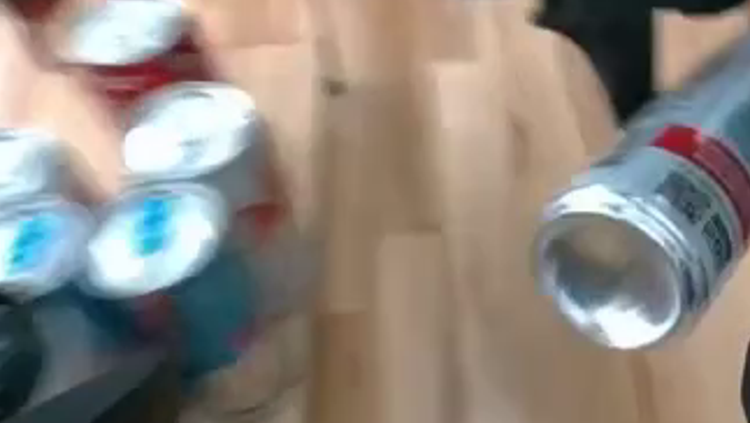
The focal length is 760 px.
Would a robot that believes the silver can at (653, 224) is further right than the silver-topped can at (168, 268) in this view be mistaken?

no

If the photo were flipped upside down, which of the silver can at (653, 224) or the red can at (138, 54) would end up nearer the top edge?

the silver can

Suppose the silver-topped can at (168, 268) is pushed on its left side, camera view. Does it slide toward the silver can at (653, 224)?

yes

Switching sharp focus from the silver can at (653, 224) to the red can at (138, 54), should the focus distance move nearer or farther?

farther

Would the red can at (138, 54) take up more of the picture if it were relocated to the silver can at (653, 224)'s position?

yes

